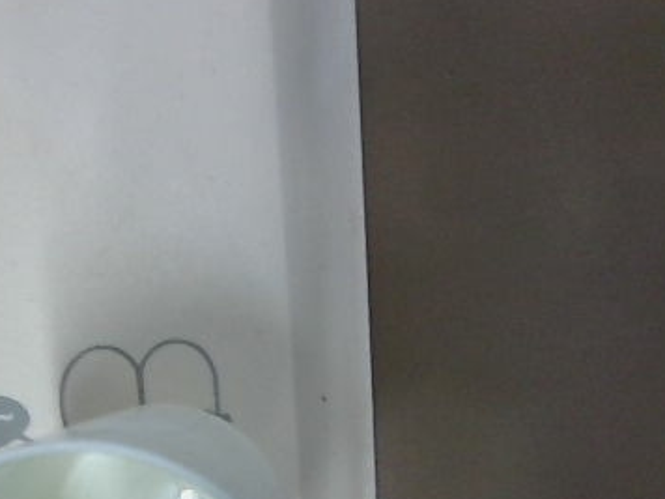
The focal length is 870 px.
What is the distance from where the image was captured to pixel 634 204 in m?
0.26

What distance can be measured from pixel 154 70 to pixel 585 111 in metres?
0.12

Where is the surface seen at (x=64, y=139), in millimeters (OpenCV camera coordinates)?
(-76, -31, 243)

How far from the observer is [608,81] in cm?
25.4

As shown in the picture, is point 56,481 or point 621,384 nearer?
point 56,481

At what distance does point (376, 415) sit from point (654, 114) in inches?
4.54

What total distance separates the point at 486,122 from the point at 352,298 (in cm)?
6.2

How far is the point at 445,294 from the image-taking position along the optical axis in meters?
0.26

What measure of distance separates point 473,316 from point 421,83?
0.224 feet

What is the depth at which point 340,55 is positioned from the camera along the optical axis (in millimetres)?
245

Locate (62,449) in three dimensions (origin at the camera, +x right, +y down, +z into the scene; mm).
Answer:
(-47, 35, 145)

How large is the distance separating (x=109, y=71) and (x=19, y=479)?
115 millimetres

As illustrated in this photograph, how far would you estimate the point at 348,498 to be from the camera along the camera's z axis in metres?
0.26

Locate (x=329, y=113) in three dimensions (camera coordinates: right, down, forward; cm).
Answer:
(-0.1, -3.8, 24.7)

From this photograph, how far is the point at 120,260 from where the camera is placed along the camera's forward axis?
247mm

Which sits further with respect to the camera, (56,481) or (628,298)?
(628,298)

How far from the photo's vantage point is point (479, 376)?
25.9 cm

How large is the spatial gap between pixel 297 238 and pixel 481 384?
0.228ft

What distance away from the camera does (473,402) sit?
10.22 inches

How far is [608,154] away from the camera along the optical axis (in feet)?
0.84

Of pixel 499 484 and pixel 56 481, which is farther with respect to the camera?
pixel 499 484
